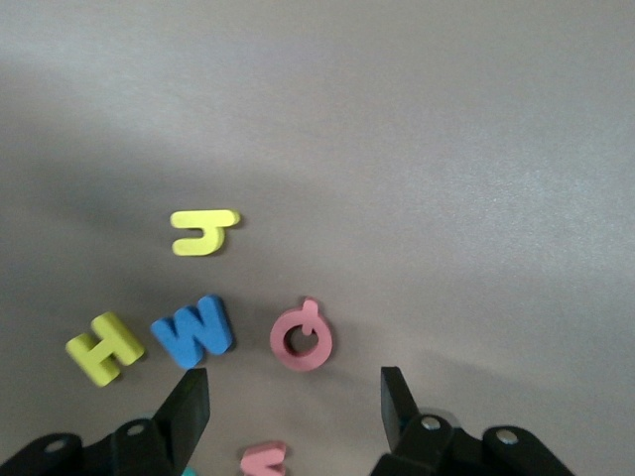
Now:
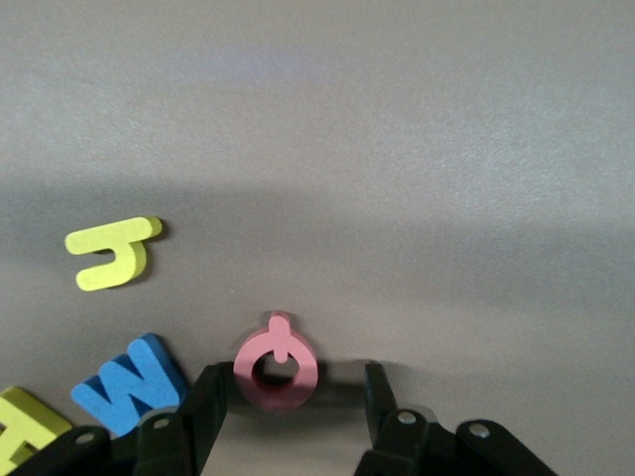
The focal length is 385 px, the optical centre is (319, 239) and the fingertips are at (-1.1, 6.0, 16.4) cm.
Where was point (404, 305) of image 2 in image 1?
[404, 312]
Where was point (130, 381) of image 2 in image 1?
[195, 326]
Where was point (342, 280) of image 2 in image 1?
[362, 284]
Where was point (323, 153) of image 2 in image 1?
[367, 188]
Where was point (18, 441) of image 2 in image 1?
[109, 351]
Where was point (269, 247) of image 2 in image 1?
[313, 249]
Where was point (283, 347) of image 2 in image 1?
[310, 324]
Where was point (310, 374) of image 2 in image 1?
[325, 348]
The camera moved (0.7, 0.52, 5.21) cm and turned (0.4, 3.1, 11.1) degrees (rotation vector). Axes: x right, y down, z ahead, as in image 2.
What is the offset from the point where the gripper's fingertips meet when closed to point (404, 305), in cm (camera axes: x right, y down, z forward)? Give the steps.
In image 1: (404, 312)
Lens distortion: small
With the camera's turn undone = (404, 312) rotated by (-0.4, -3.1, -11.1) degrees = (395, 298)
Disparity in x = 395 - 404 = -9 px, too small to triangulate
Estimated depth ~ 15.3 cm
Right of the camera = (x - centre x) * depth / focal length = (404 - 319) * 15.3 / 385 = 3.4 cm
Down from the camera = (y - centre y) * depth / focal length = (305 - 239) * 15.3 / 385 = 2.6 cm
Offset = (right, down, depth) - fingertips = (3.4, 2.6, 15.3) - (-1.1, 6.0, 16.4) = (4.5, -3.4, -1.1) cm
Between the fingers? no
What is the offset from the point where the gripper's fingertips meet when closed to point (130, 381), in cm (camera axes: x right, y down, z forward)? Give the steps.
In image 1: (195, 326)
Lens distortion: small
With the camera's turn undone = (195, 326) rotated by (-0.4, -3.1, -11.1) degrees = (191, 355)
Disparity in x = 191 - 130 = 61 px
Pixels from centre = 191 - 319 = -128 px
Depth = (focal length * move right - pixels from centre * move ahead) / disparity = (385 * 0.7 - (-128) * 5.21) / 61 = (269.5 - (-666.88)) / 61 = 936.38 / 61 = 15.4 cm
Right of the camera = (x - centre x) * depth / focal length = (130 - 319) * 15.4 / 385 = -7.6 cm
Down from the camera = (y - centre y) * depth / focal length = (381 - 239) * 15.4 / 385 = 5.7 cm
Offset = (right, down, depth) - fingertips = (-7.6, 5.7, 15.4) - (-1.1, 6.0, 16.4) = (-6.5, -0.3, -1.0) cm
Between the fingers? no
